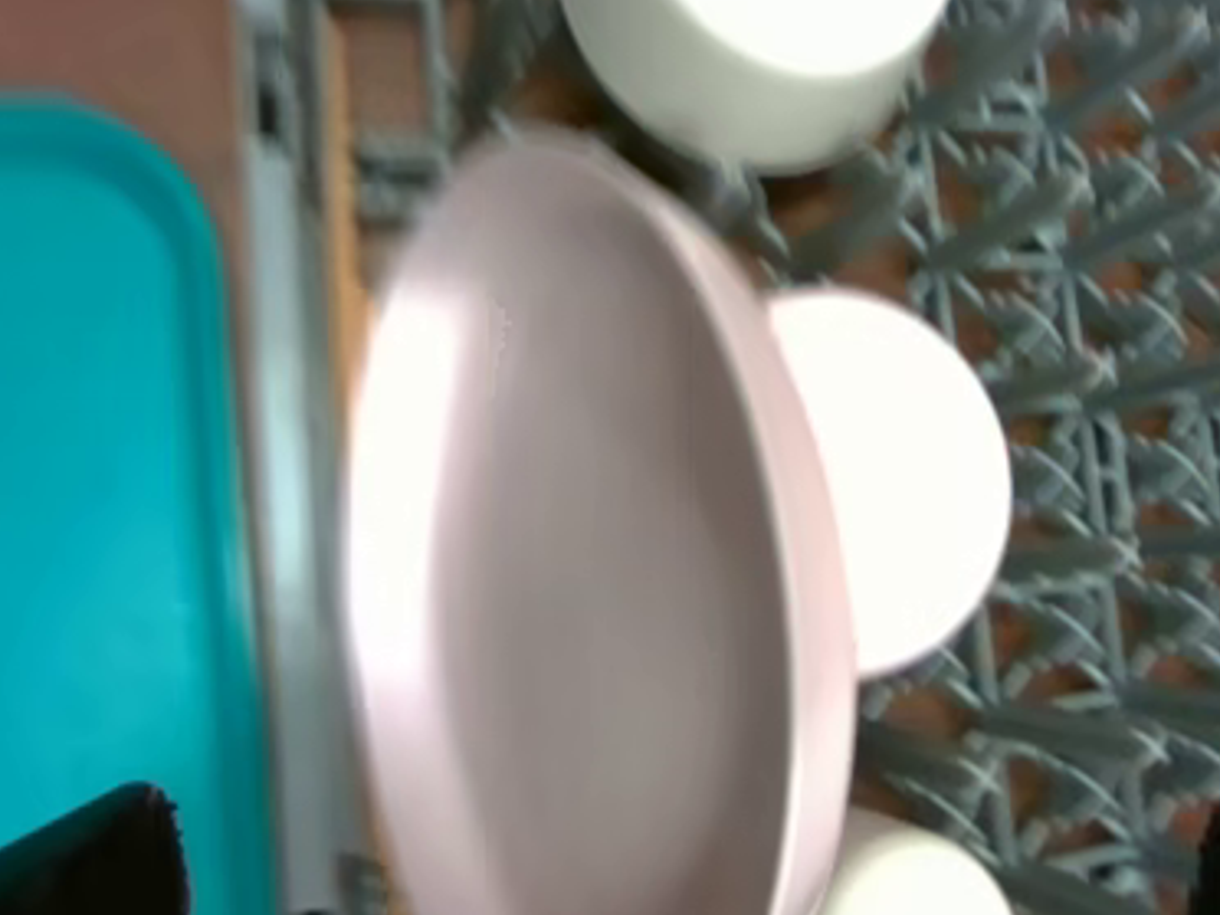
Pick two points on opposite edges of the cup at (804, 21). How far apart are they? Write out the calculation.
Physical span ≈ 10.2 cm
Edges: (569, 21), (936, 21)
Span in the image = 936 - 569 = 367 px
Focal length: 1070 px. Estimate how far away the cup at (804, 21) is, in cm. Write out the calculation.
Distance from the camera = focal length * physical span / span in the image = 1070 * 10.2 / 367 = 29.7 cm
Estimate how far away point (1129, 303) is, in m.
0.38
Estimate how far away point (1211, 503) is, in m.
0.39
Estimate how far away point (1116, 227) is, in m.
0.35
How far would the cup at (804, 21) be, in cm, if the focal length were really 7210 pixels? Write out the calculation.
Distance from the camera = focal length * physical span / span in the image = 7210 * 10.2 / 367 = 200.4 cm
